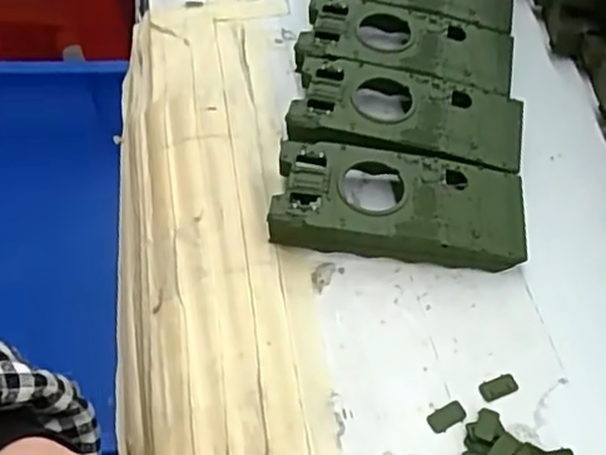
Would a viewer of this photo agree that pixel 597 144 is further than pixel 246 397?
Yes

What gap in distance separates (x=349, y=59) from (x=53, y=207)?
0.45 metres

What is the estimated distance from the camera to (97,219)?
2.305 ft

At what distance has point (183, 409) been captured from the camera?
0.838 feet

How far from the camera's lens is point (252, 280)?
284 millimetres

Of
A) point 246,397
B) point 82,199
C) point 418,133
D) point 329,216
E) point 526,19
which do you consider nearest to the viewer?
point 246,397

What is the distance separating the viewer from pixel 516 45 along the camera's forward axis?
0.36 m

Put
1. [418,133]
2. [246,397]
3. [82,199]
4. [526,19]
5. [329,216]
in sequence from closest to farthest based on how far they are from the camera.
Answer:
[246,397] < [329,216] < [418,133] < [526,19] < [82,199]

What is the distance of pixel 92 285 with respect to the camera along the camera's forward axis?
705 mm

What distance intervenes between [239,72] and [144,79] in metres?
0.05

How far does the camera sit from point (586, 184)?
1.067 ft

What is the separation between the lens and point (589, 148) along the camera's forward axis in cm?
33.8

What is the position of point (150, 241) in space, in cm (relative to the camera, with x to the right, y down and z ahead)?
(-6.2, 0.6, 29.9)

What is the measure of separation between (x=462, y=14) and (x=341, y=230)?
155 millimetres

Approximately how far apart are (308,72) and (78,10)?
2.158ft

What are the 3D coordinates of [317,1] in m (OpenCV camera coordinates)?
(0.007, -0.114, 0.368)

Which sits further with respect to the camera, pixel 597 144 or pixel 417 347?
pixel 597 144

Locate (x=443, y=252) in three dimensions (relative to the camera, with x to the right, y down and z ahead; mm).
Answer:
(57, 10, 289)

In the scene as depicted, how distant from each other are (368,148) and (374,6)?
0.10 m

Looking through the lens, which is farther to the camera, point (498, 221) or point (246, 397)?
point (498, 221)

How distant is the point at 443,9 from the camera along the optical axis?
0.37 meters

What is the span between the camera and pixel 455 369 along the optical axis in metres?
0.27

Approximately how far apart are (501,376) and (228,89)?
0.609 ft
